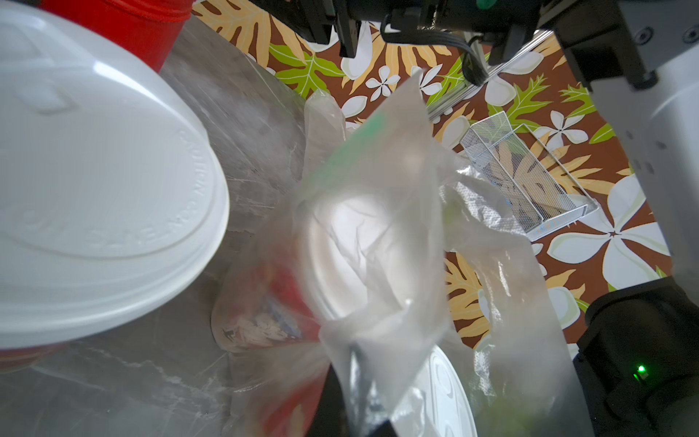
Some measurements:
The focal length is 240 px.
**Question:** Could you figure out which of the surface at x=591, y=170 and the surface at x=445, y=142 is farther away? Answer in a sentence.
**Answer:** Comparing how far the surface at x=591, y=170 and the surface at x=445, y=142 are from the camera, the farther is the surface at x=445, y=142.

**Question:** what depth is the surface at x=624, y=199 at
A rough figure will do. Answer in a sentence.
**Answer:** Looking through the camera, the surface at x=624, y=199 is about 51 cm away.

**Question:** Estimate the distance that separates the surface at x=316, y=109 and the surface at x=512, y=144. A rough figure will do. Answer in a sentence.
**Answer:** distance from the surface at x=316, y=109 to the surface at x=512, y=144 is roughly 53 cm

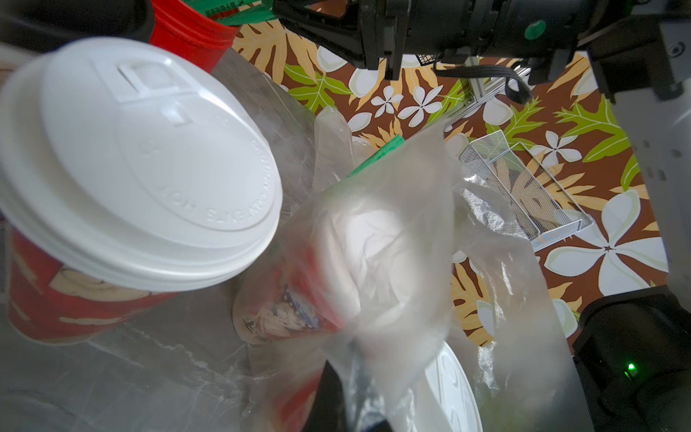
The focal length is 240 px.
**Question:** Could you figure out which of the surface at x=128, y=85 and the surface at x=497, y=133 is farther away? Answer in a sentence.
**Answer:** Comparing how far the surface at x=128, y=85 and the surface at x=497, y=133 are from the camera, the farther is the surface at x=497, y=133.

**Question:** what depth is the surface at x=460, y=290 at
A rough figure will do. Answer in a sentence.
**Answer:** Looking through the camera, the surface at x=460, y=290 is about 69 cm away.

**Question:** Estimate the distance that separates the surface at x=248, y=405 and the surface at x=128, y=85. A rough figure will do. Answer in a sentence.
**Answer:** distance from the surface at x=248, y=405 to the surface at x=128, y=85 is roughly 26 cm

